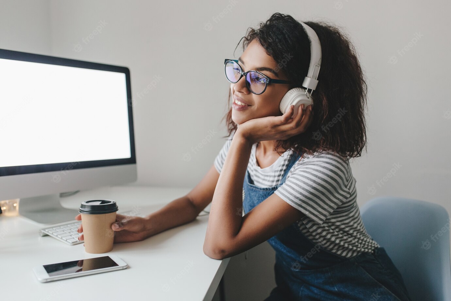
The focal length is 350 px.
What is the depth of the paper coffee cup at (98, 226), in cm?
80.8
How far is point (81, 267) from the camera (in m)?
0.71
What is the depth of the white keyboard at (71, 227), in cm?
93.4
